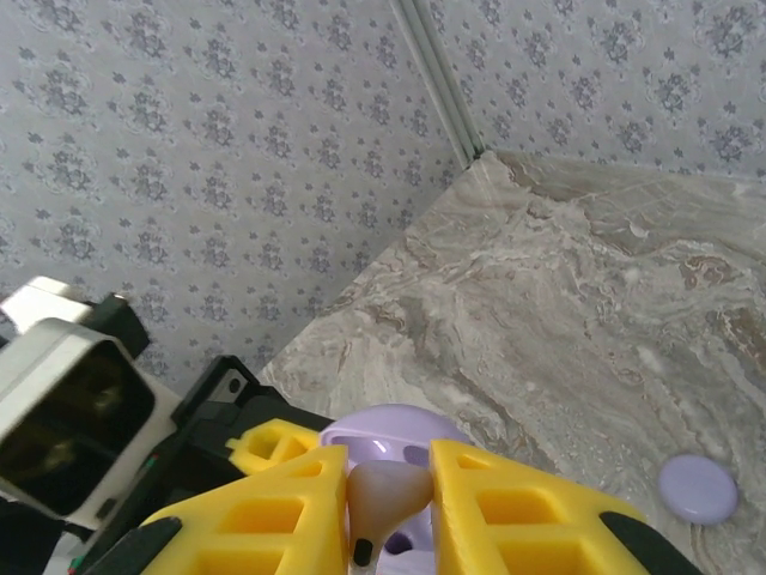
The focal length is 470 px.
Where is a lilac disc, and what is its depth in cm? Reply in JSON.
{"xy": [698, 490], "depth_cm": 34.0}
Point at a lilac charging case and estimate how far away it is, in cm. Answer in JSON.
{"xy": [395, 431], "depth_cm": 12.7}
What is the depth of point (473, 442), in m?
0.47
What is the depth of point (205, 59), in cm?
59.8
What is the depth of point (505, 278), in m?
0.60
